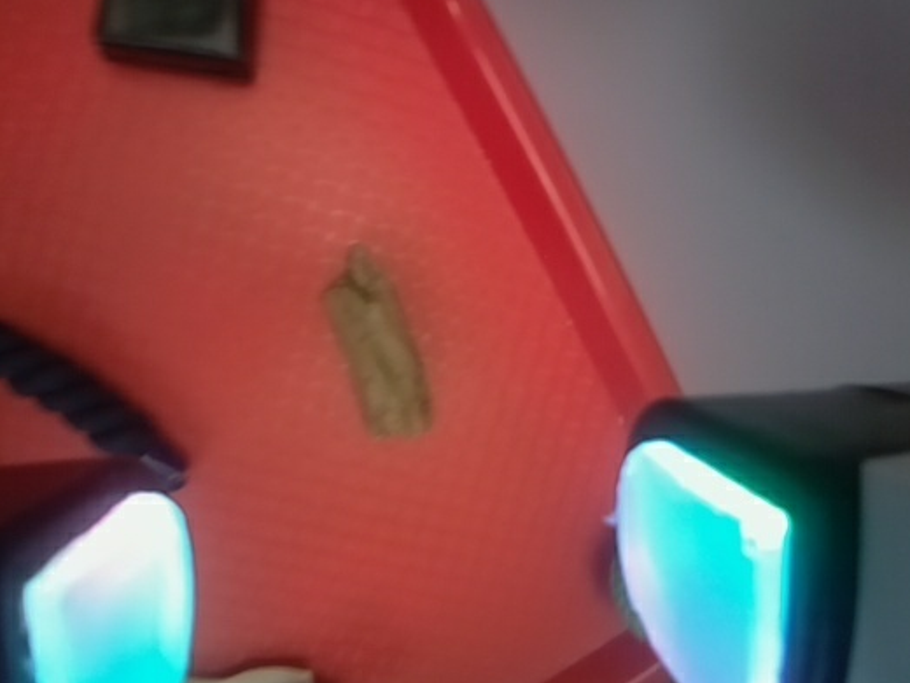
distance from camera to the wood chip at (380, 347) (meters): 0.180
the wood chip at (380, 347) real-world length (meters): 0.061
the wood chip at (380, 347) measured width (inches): 0.9
